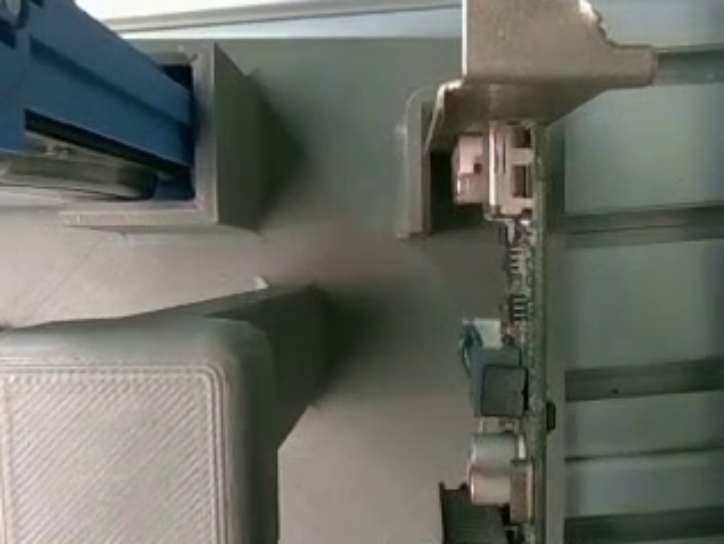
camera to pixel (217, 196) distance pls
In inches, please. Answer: 7.5 in.
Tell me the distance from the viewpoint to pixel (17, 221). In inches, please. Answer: 9.2 in.
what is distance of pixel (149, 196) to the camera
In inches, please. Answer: 7.5 in.
